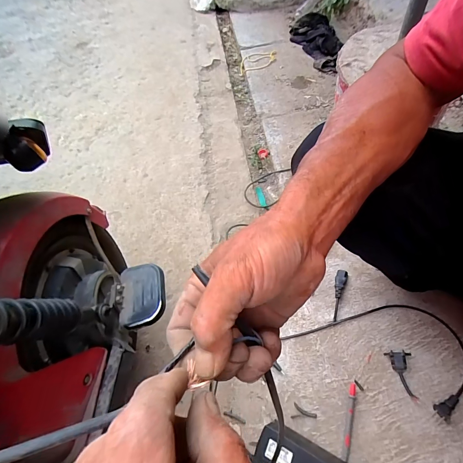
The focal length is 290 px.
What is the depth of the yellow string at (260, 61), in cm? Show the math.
Endpoints: (239, 66), (276, 55)
True size ≈ 18.3 cm
Apparent size = sqrt((276 - 239)^2 + (66 - 55)^2) = 39 px
Distance from the camera = focal length * true size / apparent size = 290 * 18.3 / 39 = 136.1 cm
